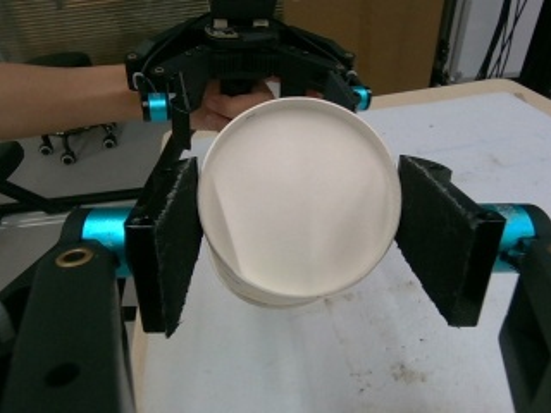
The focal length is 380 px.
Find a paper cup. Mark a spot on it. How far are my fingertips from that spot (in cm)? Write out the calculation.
Where the fingertips would meet: pixel (297, 227), depth ≈ 11.2 cm
Paper cup: pixel (300, 184), depth ≈ 10.0 cm
Ahead = object depth − fingertip depth = 10.0 − 11.2 = -1.2 cm
Right of the fingertips ≈ 0.0 cm
Down from the fingertips ≈ -1.2 cm
Straight-line distance = √(ahead² + right² + down²) = √((-1.2)² + 0.0² + (-1.2)²) = 1.7 cm
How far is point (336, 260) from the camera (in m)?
0.097
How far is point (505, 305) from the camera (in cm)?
27.6
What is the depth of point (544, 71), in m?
1.191
